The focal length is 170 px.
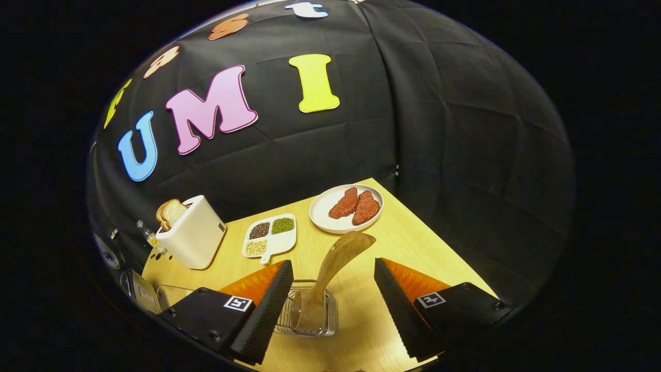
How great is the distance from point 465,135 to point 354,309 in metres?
0.731

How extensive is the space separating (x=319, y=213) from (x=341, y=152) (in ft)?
1.147

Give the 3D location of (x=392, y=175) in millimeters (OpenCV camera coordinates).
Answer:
(333, -93, 857)

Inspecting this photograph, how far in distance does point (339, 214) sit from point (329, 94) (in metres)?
0.520

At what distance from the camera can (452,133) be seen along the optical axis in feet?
1.661

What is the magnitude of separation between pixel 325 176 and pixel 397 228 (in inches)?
16.90

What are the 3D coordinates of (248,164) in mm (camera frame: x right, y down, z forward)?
(-310, -113, 561)

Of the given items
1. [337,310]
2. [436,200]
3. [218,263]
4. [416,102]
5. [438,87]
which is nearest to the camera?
[337,310]

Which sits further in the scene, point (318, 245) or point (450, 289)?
point (318, 245)

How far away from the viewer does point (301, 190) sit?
0.690m

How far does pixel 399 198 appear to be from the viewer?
2.951ft

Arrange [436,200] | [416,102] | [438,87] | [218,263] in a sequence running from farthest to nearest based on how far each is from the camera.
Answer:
[436,200] > [416,102] > [438,87] > [218,263]

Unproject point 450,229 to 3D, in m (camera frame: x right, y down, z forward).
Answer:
(0.612, 0.225, 0.671)

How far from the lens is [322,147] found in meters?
0.646

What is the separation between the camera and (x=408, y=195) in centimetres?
83.8

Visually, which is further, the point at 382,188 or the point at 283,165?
the point at 283,165

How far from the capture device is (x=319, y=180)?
2.308 feet

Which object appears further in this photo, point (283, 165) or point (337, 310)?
point (283, 165)

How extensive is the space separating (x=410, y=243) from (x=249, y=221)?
0.485 meters

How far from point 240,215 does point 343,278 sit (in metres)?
0.545

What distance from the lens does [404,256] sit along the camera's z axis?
282 millimetres

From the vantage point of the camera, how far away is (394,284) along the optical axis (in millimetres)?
91

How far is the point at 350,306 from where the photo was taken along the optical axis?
21.2 cm
